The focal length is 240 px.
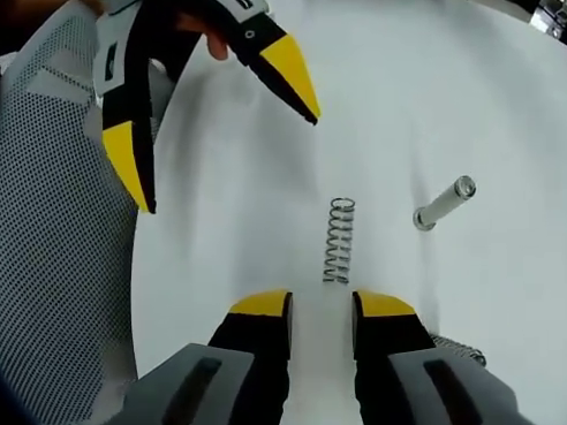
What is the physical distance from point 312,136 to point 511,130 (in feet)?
0.664

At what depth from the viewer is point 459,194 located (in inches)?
3.59

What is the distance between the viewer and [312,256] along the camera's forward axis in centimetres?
15.1

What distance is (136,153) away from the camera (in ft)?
0.342

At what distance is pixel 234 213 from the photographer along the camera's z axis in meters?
0.167

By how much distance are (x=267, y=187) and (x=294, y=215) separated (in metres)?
0.028

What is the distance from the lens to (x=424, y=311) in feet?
0.420

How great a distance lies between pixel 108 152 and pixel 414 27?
13.66 inches

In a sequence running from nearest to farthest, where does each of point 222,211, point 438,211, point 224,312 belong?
point 438,211 < point 224,312 < point 222,211

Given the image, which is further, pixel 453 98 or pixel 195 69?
pixel 195 69

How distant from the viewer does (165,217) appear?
6.89 inches

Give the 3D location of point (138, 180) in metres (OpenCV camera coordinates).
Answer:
(-0.071, -0.014, 0.105)

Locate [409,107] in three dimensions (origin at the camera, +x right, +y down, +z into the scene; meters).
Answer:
(0.106, -0.088, 0.174)

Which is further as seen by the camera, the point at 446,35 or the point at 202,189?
the point at 446,35

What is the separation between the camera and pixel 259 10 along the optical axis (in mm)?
100

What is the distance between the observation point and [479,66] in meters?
0.181

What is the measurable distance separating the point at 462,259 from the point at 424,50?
0.753 ft

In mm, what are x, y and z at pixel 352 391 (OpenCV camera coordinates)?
(38, 114, 120)

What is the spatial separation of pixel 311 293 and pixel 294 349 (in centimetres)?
3.8

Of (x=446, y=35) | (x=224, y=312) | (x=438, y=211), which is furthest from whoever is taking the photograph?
(x=446, y=35)

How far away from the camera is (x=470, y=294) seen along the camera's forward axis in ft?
0.406

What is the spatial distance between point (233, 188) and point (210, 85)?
0.396ft

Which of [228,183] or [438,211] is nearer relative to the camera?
[438,211]
